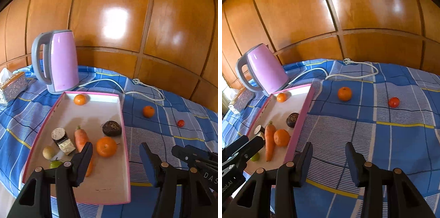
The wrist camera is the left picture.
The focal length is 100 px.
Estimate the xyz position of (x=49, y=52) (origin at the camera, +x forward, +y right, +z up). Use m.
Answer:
(0.258, -0.194, 0.186)

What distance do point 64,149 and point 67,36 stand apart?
1.111ft

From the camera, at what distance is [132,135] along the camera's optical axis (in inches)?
9.87

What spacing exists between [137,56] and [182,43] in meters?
0.254

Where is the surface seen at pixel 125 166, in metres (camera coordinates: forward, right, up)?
(0.168, 0.029, -0.105)

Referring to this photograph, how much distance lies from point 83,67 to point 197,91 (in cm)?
68.6

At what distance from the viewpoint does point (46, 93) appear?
36.8 cm

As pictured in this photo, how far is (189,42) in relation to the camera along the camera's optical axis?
31.9 cm

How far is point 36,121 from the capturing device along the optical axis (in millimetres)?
243

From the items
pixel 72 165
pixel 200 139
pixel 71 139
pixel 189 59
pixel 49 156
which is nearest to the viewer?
pixel 72 165

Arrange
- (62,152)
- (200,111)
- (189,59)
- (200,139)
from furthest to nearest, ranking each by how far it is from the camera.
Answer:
(200,111)
(189,59)
(200,139)
(62,152)

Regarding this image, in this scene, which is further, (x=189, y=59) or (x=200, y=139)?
(x=189, y=59)

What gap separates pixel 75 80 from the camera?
0.380 m

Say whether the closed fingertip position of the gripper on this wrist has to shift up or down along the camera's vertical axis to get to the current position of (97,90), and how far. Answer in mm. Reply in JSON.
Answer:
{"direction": "up", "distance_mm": 116}

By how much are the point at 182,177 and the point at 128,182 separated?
0.108 m

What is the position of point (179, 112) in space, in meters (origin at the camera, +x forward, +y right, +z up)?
(0.358, 0.292, -0.011)

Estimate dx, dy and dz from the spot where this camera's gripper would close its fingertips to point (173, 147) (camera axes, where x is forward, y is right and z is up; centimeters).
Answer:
(0.9, 9.8, -1.7)

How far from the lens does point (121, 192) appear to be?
0.133 meters

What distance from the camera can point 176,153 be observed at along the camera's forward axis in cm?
12.5

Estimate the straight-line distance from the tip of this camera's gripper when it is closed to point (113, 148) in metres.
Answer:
0.062

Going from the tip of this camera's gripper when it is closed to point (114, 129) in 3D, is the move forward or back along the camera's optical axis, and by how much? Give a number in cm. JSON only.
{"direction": "forward", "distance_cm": 9.7}

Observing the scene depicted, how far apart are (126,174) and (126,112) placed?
7.73 inches

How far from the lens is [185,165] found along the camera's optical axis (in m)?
0.179

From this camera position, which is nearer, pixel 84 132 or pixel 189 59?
pixel 84 132

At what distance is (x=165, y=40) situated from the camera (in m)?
0.356

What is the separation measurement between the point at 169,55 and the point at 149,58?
107 millimetres

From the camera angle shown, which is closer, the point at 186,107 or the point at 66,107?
the point at 66,107
